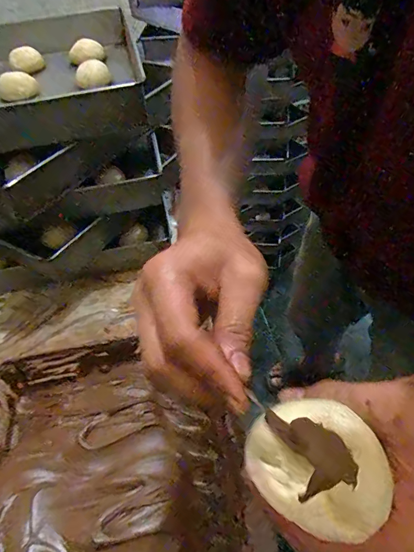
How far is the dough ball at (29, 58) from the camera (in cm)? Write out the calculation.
Edge pixels: (8, 61), (45, 61)
Physical size ≈ 7.0 cm
Apparent size = 45 − 8 = 37 px
Focal length ≈ 390 px
Distance from the camera = focal length × physical size / apparent size = 390 × 7.0 / 37 = 73.8 cm
